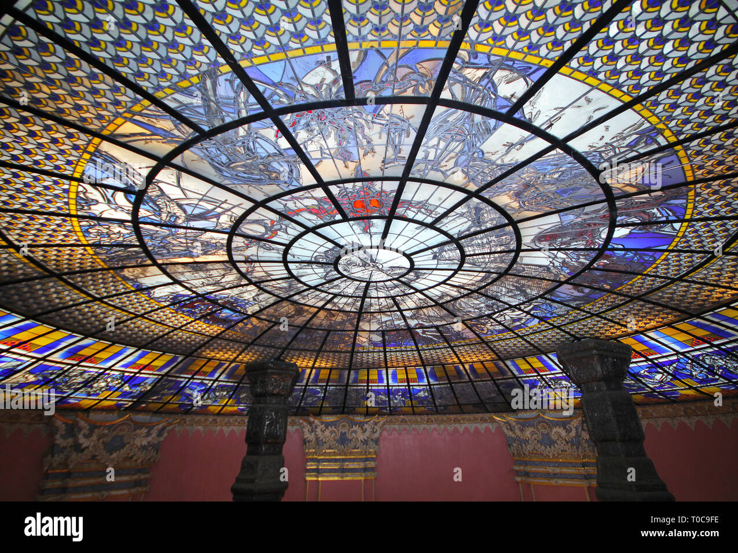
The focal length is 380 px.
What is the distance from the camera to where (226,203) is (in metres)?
5.98

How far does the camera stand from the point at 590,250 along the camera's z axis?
6.92 m

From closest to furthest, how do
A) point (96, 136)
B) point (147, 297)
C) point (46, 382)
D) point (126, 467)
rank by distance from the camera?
point (96, 136) → point (147, 297) → point (46, 382) → point (126, 467)

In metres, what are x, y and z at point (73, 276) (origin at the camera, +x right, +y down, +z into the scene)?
(-5.83, -0.01, 7.44)

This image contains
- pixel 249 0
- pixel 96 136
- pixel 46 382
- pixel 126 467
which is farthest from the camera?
pixel 126 467

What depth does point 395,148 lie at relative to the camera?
497 centimetres

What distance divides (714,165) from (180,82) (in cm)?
650

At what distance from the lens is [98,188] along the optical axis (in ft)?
17.5

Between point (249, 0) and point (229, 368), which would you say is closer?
point (249, 0)

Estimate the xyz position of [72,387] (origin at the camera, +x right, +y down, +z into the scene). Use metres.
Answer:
(-9.50, 3.57, 12.11)

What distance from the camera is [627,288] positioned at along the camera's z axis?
8.07 metres

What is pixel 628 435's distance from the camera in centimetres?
467

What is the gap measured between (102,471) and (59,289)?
9.47 meters

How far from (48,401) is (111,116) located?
12.2 metres

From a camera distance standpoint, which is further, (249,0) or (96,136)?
(96,136)

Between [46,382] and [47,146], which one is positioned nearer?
[47,146]

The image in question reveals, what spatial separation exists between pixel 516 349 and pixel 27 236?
40.5 feet

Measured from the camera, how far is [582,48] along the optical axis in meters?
3.57

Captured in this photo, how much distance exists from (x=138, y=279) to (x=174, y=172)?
3.81m

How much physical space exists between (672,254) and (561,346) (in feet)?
10.4

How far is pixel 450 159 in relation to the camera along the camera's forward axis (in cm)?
516

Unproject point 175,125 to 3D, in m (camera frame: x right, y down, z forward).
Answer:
(-2.27, -1.78, 4.43)

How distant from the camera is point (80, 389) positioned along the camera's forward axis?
40.3 feet
